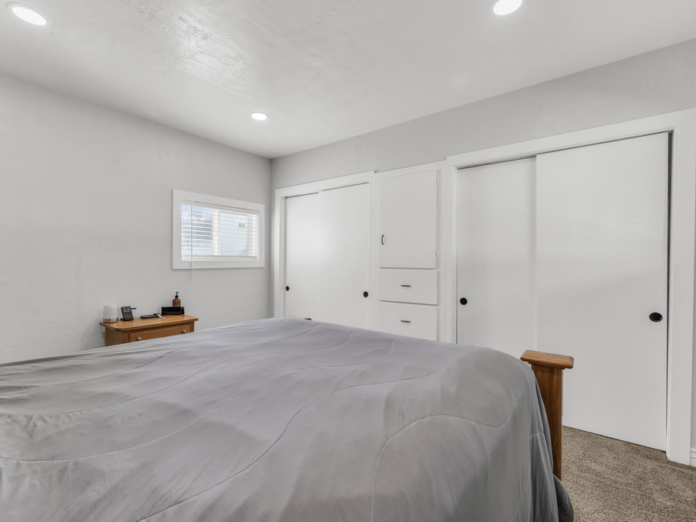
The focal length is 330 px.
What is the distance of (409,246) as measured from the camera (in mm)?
3321

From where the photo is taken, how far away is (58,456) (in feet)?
2.07

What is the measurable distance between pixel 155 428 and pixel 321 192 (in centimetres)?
353

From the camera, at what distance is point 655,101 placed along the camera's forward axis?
220cm

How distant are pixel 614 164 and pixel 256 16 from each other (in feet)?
8.43

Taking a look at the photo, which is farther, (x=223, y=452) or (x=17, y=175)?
(x=17, y=175)

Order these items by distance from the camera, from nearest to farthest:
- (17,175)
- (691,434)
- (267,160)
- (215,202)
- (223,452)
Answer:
(223,452) < (691,434) < (17,175) < (215,202) < (267,160)

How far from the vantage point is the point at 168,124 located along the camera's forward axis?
3381 millimetres

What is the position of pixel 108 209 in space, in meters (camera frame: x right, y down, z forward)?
(-2.17, -0.47, 2.97)

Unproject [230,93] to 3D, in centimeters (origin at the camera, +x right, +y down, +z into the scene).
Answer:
(-98, -140, 274)

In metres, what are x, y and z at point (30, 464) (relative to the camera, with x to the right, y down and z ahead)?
(-0.59, 0.37, 0.60)

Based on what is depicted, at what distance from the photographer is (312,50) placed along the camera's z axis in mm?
2202

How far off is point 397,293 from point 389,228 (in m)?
0.69

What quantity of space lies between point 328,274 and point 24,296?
270cm

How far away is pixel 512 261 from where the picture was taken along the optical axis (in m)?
2.81

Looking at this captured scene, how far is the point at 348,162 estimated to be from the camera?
12.5 feet

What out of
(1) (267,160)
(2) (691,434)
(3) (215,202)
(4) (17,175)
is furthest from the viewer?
(1) (267,160)

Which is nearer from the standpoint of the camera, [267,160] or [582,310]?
[582,310]

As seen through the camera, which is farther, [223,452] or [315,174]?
[315,174]

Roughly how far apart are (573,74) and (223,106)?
285 centimetres

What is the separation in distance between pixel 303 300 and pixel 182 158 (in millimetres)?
2153

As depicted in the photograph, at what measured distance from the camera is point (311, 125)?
341 centimetres

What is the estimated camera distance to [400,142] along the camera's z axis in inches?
134
